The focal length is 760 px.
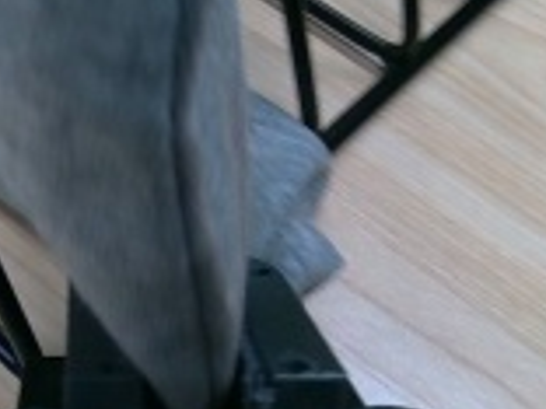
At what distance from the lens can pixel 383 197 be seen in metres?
0.144

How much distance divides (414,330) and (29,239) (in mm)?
65

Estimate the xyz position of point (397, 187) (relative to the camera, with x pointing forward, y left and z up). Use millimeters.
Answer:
(146, -21, 3)

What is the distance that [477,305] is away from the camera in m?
0.136

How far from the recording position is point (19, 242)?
12.3 centimetres

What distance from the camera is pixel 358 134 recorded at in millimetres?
151

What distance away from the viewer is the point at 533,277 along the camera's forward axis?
141 mm

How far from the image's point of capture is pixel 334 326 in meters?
0.127

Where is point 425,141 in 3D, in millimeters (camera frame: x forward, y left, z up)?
(154, -27, 12)

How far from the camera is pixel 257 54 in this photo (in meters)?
0.158

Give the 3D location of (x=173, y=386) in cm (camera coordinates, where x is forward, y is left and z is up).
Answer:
(7.5, 1.0, -1.8)

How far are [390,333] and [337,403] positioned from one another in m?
0.057

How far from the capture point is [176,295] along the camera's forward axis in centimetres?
6.5

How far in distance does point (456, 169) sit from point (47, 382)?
9.4 centimetres

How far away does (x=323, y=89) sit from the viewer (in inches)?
6.15

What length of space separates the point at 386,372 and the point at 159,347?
0.204ft
